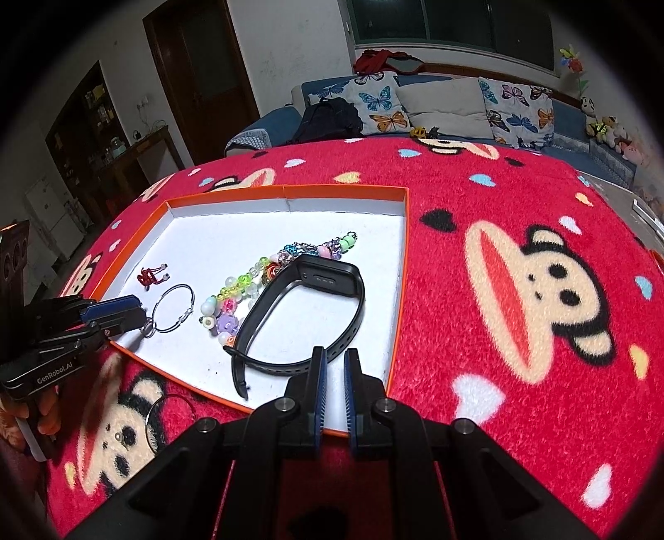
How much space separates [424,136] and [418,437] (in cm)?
142.0

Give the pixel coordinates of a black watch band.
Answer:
(328,281)

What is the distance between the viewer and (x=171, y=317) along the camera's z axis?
183 mm

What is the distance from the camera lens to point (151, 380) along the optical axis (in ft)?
0.484

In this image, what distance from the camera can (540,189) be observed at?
0.218m

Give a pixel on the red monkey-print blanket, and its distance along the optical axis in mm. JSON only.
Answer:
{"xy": [518, 249], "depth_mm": 169}

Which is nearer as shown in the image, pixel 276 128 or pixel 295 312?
pixel 295 312

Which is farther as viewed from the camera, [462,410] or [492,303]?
[492,303]

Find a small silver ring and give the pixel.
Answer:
(149,330)

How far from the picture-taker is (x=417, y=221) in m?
0.212

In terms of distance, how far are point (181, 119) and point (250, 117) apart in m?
0.702

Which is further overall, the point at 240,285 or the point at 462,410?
the point at 240,285

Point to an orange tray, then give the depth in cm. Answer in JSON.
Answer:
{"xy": [232, 197], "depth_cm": 25.0}

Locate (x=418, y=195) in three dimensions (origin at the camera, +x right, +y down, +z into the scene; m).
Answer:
(0.086, -0.092, 0.234)

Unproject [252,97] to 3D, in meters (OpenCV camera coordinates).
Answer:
(-0.637, -1.495, 1.529)

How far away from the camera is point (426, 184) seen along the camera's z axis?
245 millimetres

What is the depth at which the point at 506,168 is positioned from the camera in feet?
0.834

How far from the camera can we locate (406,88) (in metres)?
1.163

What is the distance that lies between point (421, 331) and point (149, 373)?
0.200m

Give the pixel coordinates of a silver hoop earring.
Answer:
[172,307]

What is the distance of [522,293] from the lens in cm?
14.7

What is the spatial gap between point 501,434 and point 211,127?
267.0cm
